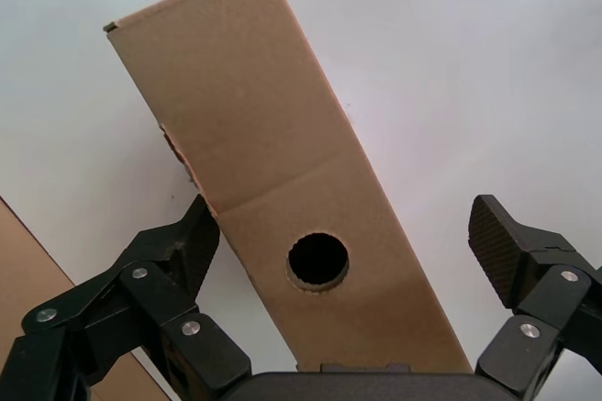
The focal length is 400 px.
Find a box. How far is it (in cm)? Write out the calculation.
Pixel: (213, 48)
Opposite edges: (223, 231), (366, 158)
Size in pixels = √((366 - 223)² + (231 - 158)²) = 161 px
True size ≈ 5.1 cm
Distance = focal length × true size / size in pixels = 400 × 5.1 / 161 = 12.7 cm
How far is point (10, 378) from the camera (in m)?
0.075
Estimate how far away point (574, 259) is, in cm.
11.4
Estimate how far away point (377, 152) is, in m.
0.319
